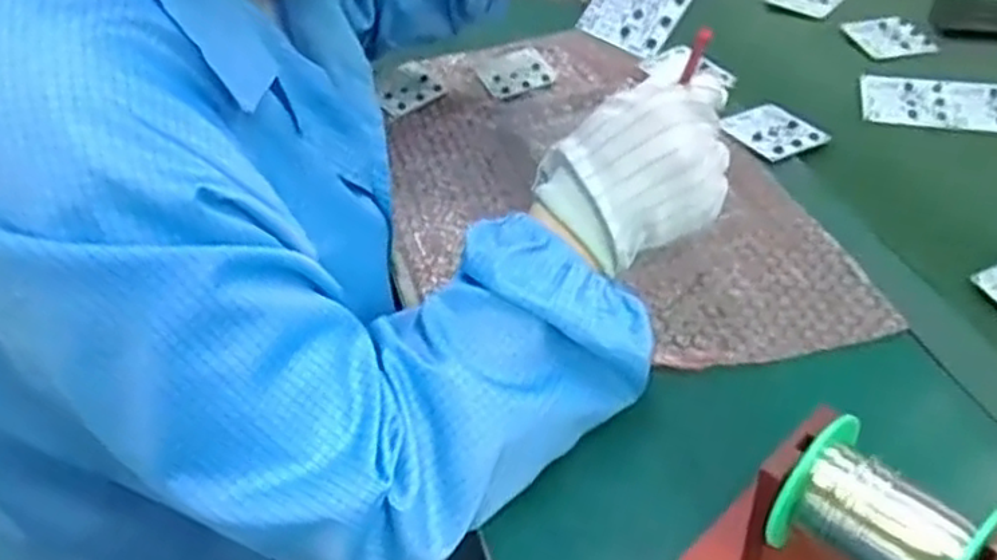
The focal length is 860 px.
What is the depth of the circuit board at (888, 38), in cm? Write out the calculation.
Edge pixels: (839, 27), (938, 50)
True size ~ 10.2 cm
Apparent size = sqrt((938 - 839)**2 + (50 - 27)**2) = 102 px
Distance = focal length * true size / apparent size = 860 * 10.2 / 102 = 86.0 cm
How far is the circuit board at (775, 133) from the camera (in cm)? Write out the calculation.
Edge pixels: (720, 122), (830, 138)
True size ~ 9.4 cm
Apparent size = sqrt((830 - 720)**2 + (138 - 122)**2) = 111 px
Distance = focal length * true size / apparent size = 860 * 9.4 / 111 = 72.8 cm
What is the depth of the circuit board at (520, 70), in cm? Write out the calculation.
Edge pixels: (482, 84), (548, 62)
True size ~ 6.7 cm
Apparent size = sqrt((548 - 482)**2 + (84 - 62)**2) = 70 px
Distance = focal length * true size / apparent size = 860 * 6.7 / 70 = 82.3 cm
